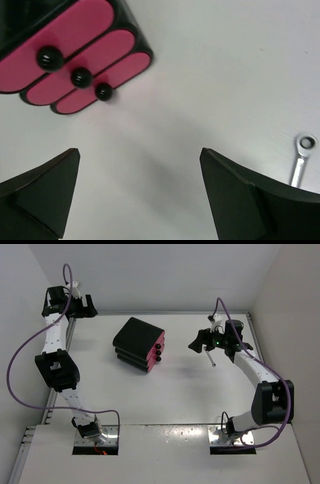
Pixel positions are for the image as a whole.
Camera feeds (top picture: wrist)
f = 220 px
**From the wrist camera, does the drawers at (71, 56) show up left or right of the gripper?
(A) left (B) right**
A

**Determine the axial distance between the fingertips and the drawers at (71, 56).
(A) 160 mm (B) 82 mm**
A

